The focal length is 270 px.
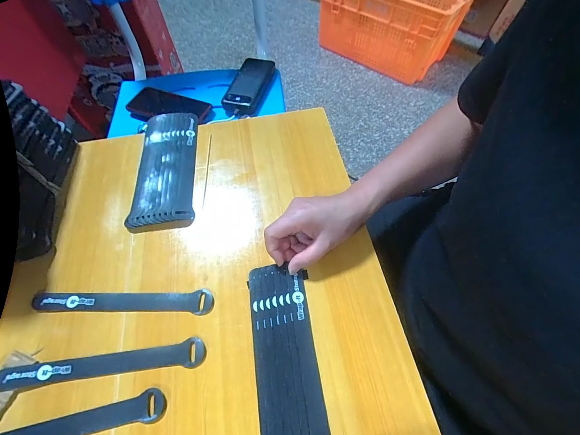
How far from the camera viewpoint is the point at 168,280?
0.331 meters

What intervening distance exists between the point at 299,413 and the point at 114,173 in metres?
0.418

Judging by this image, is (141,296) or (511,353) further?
(141,296)

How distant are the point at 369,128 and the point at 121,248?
1131 millimetres

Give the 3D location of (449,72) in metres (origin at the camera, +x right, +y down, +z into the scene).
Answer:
(1.011, -0.920, 1.733)

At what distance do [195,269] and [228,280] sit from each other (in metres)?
0.045

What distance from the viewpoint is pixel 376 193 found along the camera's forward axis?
31.1cm

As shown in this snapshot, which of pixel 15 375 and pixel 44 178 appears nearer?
pixel 15 375

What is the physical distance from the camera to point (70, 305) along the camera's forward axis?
32.5 centimetres

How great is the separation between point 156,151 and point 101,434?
35.6 cm

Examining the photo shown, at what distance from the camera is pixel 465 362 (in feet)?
0.770

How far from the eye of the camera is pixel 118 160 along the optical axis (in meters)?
0.442

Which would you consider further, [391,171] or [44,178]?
[44,178]

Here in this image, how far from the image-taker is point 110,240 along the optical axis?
0.369m

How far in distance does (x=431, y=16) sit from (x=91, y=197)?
184.6cm

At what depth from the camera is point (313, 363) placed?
279 mm

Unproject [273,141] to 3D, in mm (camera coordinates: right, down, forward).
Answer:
(-26, -121, 440)

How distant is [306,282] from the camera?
0.319 metres

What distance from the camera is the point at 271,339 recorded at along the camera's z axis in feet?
0.948

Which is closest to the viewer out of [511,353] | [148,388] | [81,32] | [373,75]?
[511,353]

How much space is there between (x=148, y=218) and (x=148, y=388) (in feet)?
0.651

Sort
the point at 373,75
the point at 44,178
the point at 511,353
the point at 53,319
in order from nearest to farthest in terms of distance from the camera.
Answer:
the point at 511,353, the point at 53,319, the point at 44,178, the point at 373,75

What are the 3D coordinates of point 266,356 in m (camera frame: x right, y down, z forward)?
(-0.024, 0.144, 0.283)
